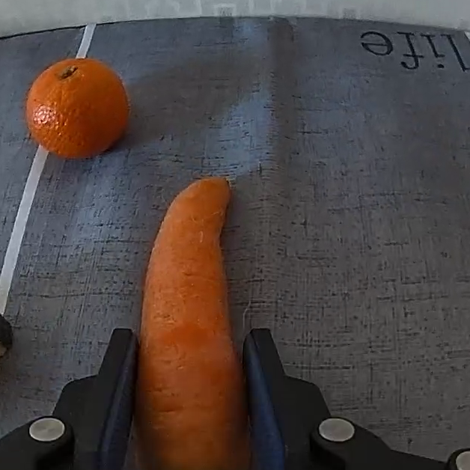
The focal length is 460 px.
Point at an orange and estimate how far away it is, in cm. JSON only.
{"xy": [77, 107], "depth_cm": 15.5}
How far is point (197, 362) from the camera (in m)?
0.103
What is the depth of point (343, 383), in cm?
11.8
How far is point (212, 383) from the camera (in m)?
0.101
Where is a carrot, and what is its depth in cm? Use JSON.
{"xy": [189, 411], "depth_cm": 9.6}
